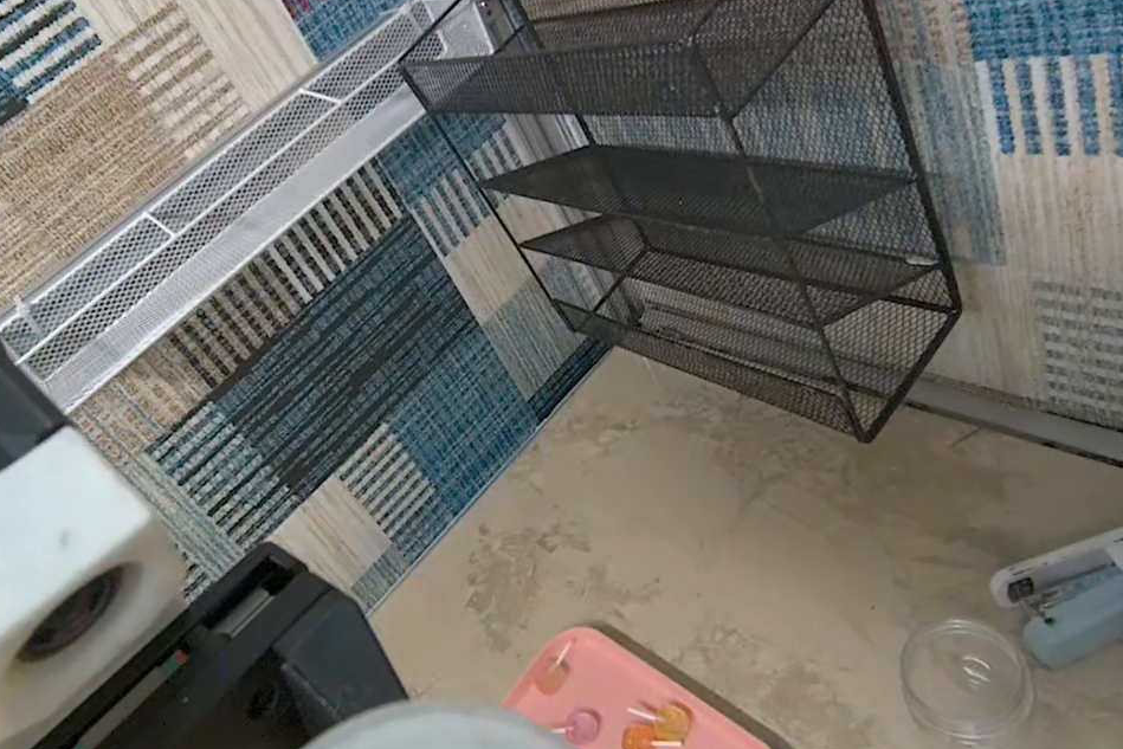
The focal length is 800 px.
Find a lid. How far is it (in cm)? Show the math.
Position in the image: (967, 683)
Edge pixels: (906, 699), (1024, 660)
Size in the image = sqrt((1024 - 906)^2 + (699 - 660)^2) = 124 px
Actual size: about 5.4 cm
Distance = focal length * actual size / size in the image = 800 * 5.4 / 124 = 34.8 cm
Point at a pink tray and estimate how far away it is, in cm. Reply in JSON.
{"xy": [612, 683], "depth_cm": 58.9}
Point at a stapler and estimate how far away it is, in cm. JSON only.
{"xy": [1117, 579], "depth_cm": 44.7}
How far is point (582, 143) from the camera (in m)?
0.768
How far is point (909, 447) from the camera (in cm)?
60.6
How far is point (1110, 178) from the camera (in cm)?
45.5
